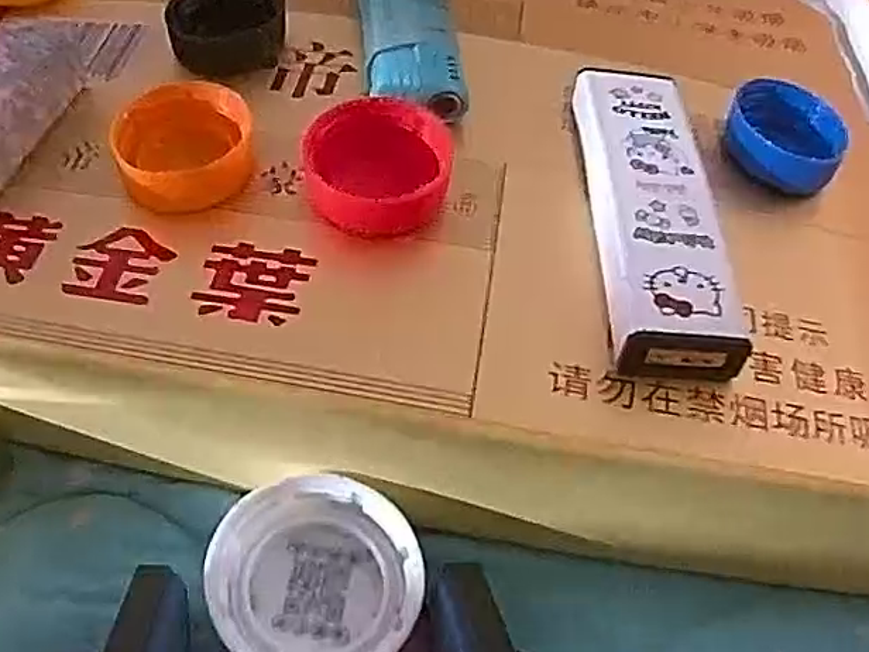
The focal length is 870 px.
Operator: Which of the white cap located at 312,566 or the red cap located at 375,158 survives longer if the picture is cropped downward from its top?
a: the red cap
b: the white cap
Robot: b
Operator: Is `depth(the white cap located at 312,566) - depth(the red cap located at 375,158)` negative or positive?
a: negative
b: positive
Robot: a
Operator: A laser rangefinder at the camera fires one pulse that strikes both the white cap located at 312,566 and the red cap located at 375,158. Does the reflection off the white cap located at 312,566 come back earlier?
a: no
b: yes
Robot: b
Operator: In standard image coordinates, where y grows downward, which of the white cap located at 312,566 or the red cap located at 375,158 has the larger y value?
a: the white cap
b: the red cap
Robot: a
